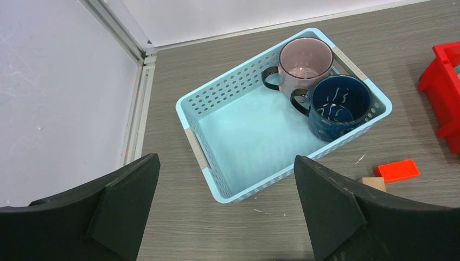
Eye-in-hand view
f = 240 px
TCP lateral offset to the navy mug at pixel (340, 97):
0.197m right
TCP lateral offset to the red bin at pixel (440, 78):
0.334m right
TCP lateral offset to the mauve mug at pixel (305, 59):
0.144m right
TCP lateral offset to the blue basket at pixel (248, 132):
0.040m right
remaining stroke from the fingertips to the mauve mug at pixel (305, 59):
0.295m
